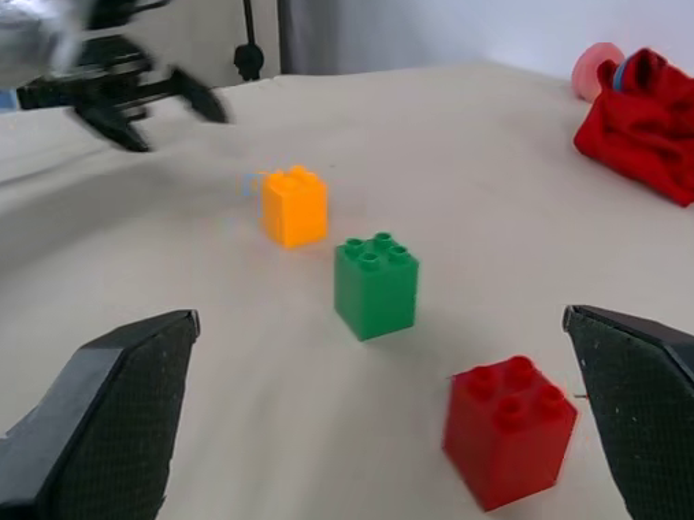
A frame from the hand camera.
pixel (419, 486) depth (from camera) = 18.8 cm.
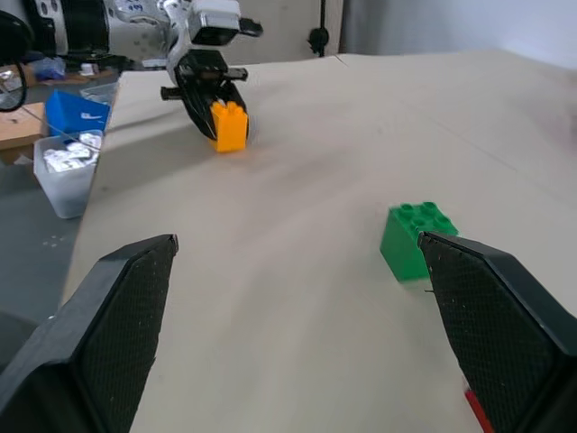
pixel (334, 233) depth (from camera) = 26.4 cm.
